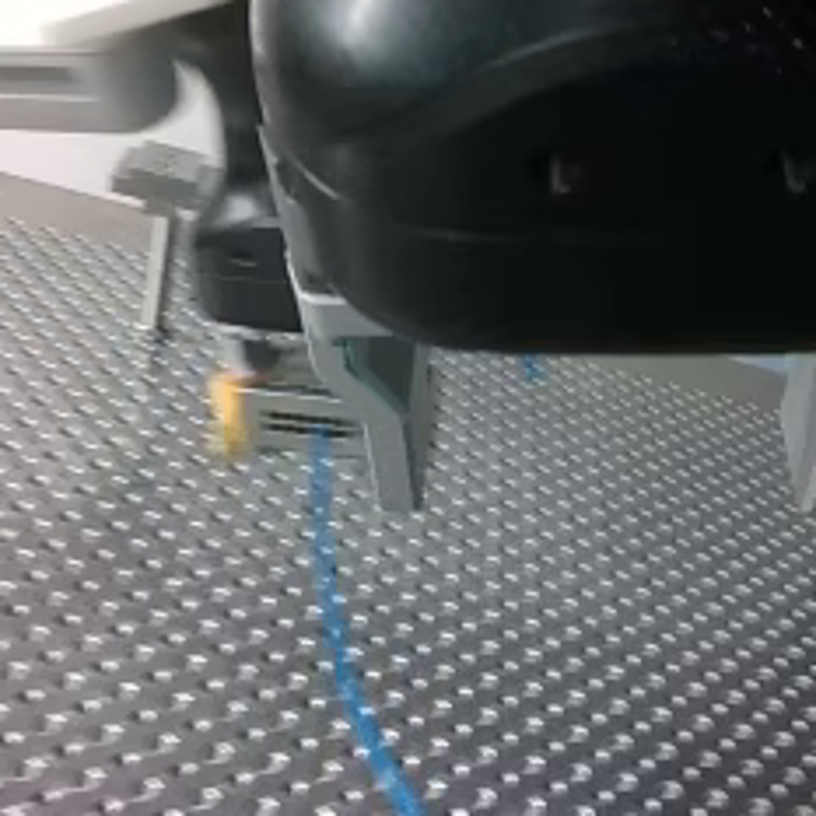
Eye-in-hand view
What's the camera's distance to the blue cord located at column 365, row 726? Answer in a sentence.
The blue cord located at column 365, row 726 appears at a camera distance of 42.1 cm.
